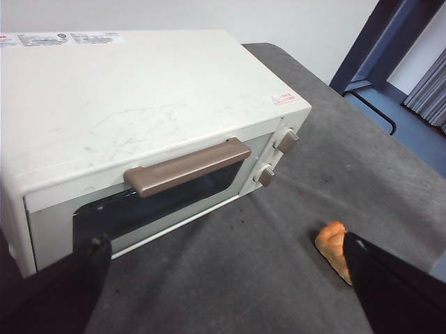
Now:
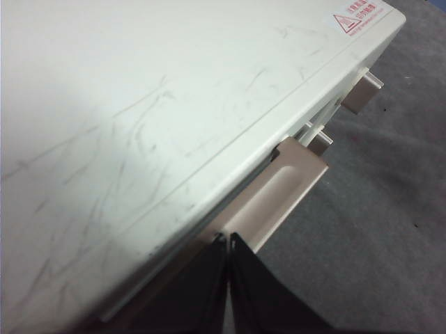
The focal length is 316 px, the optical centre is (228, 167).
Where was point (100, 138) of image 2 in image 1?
[155, 111]
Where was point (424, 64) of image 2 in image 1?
[362, 160]
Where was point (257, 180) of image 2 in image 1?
[215, 146]
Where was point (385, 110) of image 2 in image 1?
[326, 181]
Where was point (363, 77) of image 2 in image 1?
[288, 133]
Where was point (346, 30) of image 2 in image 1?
[275, 103]
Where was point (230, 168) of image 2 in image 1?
[204, 133]
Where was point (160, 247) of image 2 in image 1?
[171, 147]
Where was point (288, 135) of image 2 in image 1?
[235, 136]
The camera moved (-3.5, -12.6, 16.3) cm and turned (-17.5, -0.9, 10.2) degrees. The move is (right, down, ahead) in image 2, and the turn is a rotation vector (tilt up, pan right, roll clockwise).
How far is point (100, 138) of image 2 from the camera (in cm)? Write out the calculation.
Same point in image 1: (155, 111)
Lens distortion: small
Without the rotation = (155, 111) rotated by (17.5, 0.9, -10.2) degrees = (134, 19)
Shift in y = 19 - 138 = -119 px
Pixels from centre = 19 - 167 = -148 px
Depth = (focal length · move down - pixels from centre · move ahead) / shift = (316 · (-12.6) - (-148) · 16.3) / (-119) = (-3981.6 - (-2412.4)) / (-119) = -1569.2 / (-119) = 13.2 cm
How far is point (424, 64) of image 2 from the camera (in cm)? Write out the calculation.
Same point in image 1: (362, 160)
Lens distortion: small
Without the rotation = (362, 160) rotated by (17.5, 0.9, -10.2) degrees = (365, 33)
Shift in x = 365 - 424 = -59 px
Pixels from centre = 365 - 228 = 137 px
Depth = (focal length · move right - pixels from centre · move ahead) / shift = (316 · (-3.5) - 137 · 16.3) / (-59) = (-1106 - 2233.1) / (-59) = -3339.1 / (-59) = 56.6 cm
